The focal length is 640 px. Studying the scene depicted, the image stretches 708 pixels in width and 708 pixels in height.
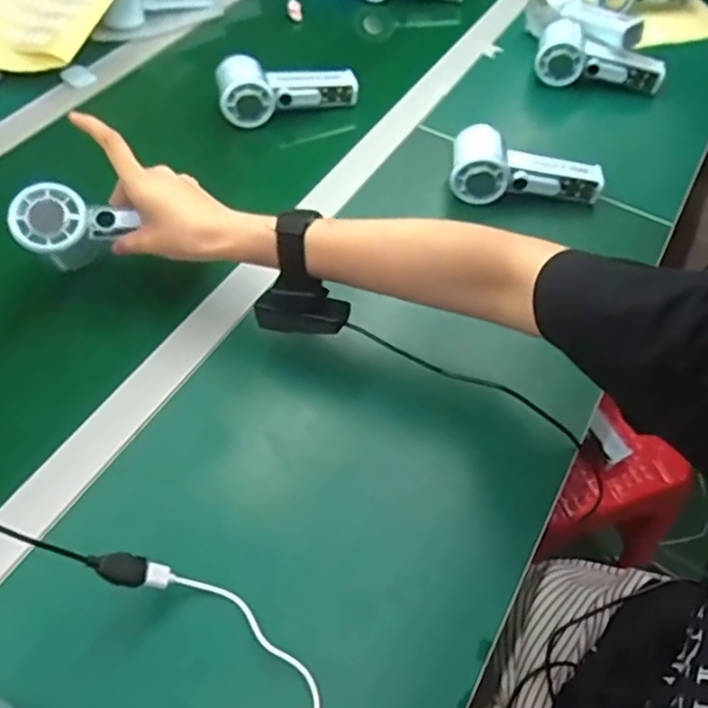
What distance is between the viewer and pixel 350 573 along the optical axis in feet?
1.43

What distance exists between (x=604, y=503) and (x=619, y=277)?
19.68 inches

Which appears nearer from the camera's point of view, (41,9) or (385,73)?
(41,9)

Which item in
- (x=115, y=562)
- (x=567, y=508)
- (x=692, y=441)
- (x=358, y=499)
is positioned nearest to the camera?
(x=692, y=441)

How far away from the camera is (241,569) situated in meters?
0.43

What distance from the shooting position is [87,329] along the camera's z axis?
59.7cm

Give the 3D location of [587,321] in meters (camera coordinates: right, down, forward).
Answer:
(0.140, -0.019, 0.374)

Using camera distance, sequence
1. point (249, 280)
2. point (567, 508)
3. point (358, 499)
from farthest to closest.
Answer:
1. point (567, 508)
2. point (249, 280)
3. point (358, 499)

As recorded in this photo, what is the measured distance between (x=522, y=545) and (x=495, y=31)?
2.154ft

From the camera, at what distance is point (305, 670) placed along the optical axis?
1.295 ft

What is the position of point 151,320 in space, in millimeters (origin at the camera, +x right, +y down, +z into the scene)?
(-187, -31, 604)

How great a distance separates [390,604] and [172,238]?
1.015ft

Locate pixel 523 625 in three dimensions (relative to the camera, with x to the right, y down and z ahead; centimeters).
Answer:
(15.3, 24.4, 56.6)

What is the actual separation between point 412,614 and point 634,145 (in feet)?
2.77

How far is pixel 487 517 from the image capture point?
1.508 ft

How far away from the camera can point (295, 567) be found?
435 mm

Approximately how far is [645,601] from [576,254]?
1.060 feet

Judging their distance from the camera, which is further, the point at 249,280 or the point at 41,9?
the point at 41,9

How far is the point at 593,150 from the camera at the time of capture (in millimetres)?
963

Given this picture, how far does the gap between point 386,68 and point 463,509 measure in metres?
0.83

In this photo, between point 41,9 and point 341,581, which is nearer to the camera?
point 341,581

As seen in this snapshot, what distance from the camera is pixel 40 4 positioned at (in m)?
0.79

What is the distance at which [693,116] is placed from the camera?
3.047 feet
